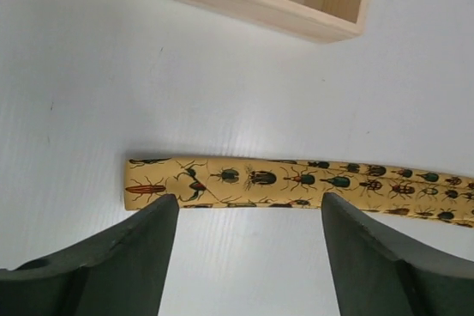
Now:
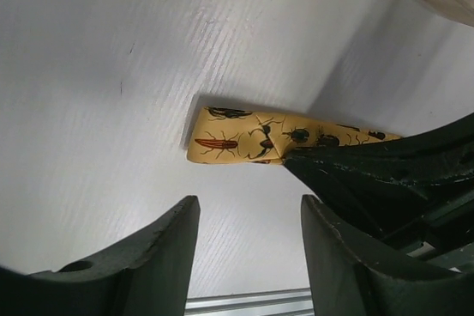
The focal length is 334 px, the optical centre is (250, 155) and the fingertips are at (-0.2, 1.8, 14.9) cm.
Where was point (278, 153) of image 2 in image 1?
[215, 196]
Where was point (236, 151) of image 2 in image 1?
[164, 194]
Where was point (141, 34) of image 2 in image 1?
[58, 95]
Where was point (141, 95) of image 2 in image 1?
[67, 147]
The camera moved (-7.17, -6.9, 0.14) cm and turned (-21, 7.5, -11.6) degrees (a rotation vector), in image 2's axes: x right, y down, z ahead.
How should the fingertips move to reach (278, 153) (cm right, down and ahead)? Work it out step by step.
Match in image 1: (215, 196)
Lens distortion: small
Corrected for the turn = (215, 196) rotated by (21, -7.5, 11.6) degrees = (173, 59)
Disparity in x = 173 - 278 = -105 px
Pixels from centre = 173 - 250 = -77 px
Depth = (focal length * move right - pixels from centre * move ahead) / disparity = (334 * (-7.17) - (-77) * 0.14) / (-105) = (-2394.78 - (-10.78)) / (-105) = -2384 / (-105) = 22.7 cm
Right of the camera = (x - centre x) * depth / focal length = (278 - 250) * 22.7 / 334 = 1.9 cm
Down from the camera = (y - centre y) * depth / focal length = (153 - 155) * 22.7 / 334 = -0.1 cm
Offset = (right, down, depth) - fingertips = (1.9, -0.1, 22.7) - (-0.2, 1.8, 14.9) = (2.1, -1.9, 7.8) cm
Between the fingers? no
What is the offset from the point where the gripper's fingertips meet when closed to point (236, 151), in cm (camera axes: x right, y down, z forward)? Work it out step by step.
Match in image 1: (164, 194)
Lens distortion: small
Corrected for the turn = (164, 194) rotated by (21, -7.5, 11.6) degrees = (118, 44)
Disparity in x = 118 - 236 = -118 px
Pixels from centre = 118 - 250 = -132 px
Depth = (focal length * move right - pixels from centre * move ahead) / disparity = (334 * (-7.17) - (-132) * 0.14) / (-118) = (-2394.78 - (-18.48)) / (-118) = -2376.3 / (-118) = 20.1 cm
Right of the camera = (x - centre x) * depth / focal length = (236 - 250) * 20.1 / 334 = -0.8 cm
Down from the camera = (y - centre y) * depth / focal length = (151 - 155) * 20.1 / 334 = -0.2 cm
Offset = (right, down, depth) - fingertips = (-0.8, -0.2, 20.1) - (-0.2, 1.8, 14.9) = (-0.6, -2.0, 5.2) cm
Between the fingers? no
